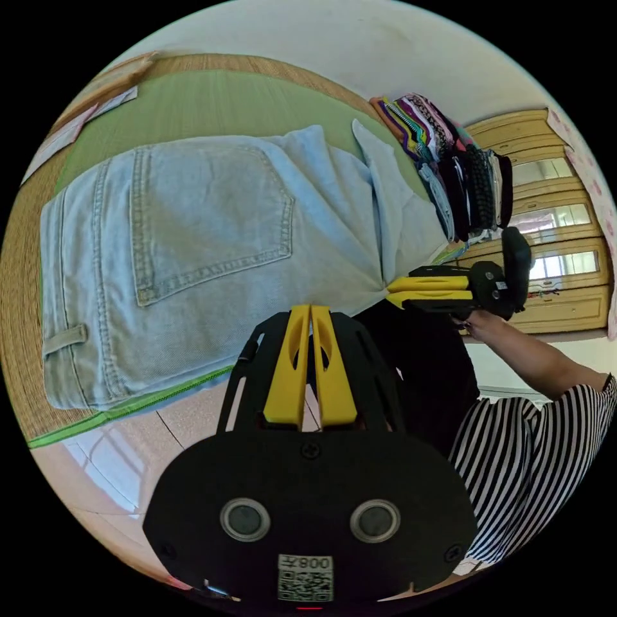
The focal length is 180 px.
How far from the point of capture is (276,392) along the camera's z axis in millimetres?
70

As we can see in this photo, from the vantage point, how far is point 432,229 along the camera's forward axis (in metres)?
0.543

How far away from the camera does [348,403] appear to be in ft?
0.218

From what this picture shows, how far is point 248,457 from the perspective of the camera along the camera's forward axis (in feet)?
0.143

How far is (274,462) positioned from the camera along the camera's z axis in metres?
0.043

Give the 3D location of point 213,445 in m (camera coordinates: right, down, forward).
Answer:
(-0.033, 0.043, 0.045)

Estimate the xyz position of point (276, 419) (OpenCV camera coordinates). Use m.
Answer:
(-0.014, 0.040, 0.061)

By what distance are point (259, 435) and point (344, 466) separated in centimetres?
2.9

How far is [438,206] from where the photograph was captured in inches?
25.41

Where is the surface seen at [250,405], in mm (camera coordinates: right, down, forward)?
(-25, 37, 64)

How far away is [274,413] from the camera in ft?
0.205

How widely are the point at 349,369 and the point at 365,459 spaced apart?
0.134 ft

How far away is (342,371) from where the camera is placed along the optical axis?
7.9 centimetres

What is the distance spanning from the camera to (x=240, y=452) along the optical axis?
0.045 m
